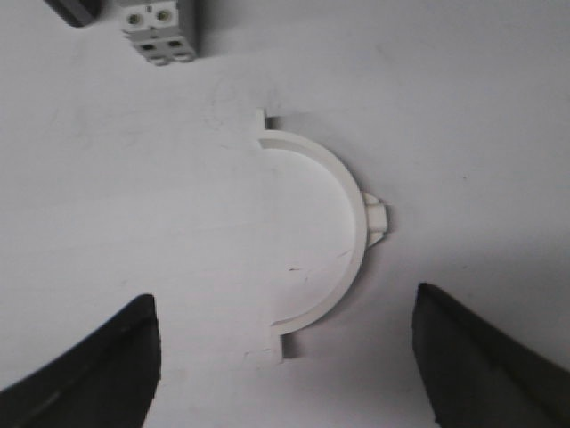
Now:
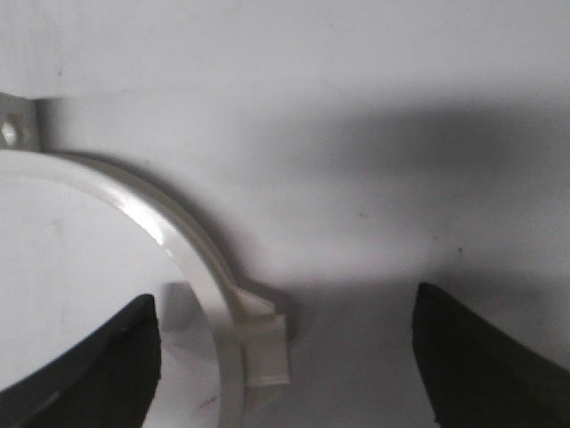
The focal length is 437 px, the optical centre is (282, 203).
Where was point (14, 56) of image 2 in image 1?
[259, 100]
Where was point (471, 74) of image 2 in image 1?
[466, 102]
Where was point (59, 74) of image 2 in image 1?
[278, 106]
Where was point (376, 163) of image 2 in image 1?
[423, 142]
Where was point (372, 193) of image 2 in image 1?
[422, 155]
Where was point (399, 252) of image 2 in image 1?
[437, 183]
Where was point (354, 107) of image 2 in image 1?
[412, 117]
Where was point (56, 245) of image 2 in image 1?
[273, 180]
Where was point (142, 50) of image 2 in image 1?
[315, 96]
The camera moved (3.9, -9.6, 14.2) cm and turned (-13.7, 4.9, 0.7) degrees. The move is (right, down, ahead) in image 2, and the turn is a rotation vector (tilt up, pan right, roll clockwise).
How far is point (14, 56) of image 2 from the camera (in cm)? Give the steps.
In image 1: (259, 100)
Lens distortion: small
With the camera's turn undone = (259, 100) rotated by (13.7, -4.9, -0.7) degrees = (215, -20)
Parallax in x = 215 - 14 = 201 px
Pixels from centre = 215 - 282 = -67 px
Depth = (focal length × move right - pixels from centre × move ahead) / parallax = (437 × 3.9 - (-67) × 14.2) / 201 = (1704.3 - (-951.4)) / 201 = 2655.7 / 201 = 13.2 cm
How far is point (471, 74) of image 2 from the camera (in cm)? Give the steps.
In image 1: (466, 102)
Lens distortion: small
With the camera's turn undone = (466, 102) rotated by (13.7, -4.9, -0.7) degrees = (435, -14)
Parallax in y = -14 - 74 = -88 px
Pixels from centre = -14 - 203 = -217 px
Depth = (focal length × move down - pixels from centre × move ahead) / parallax = (437 × (-9.6) - (-217) × 14.2) / (-88) = (-4195.2 - (-3081.4)) / (-88) = -1113.8 / (-88) = 12.7 cm
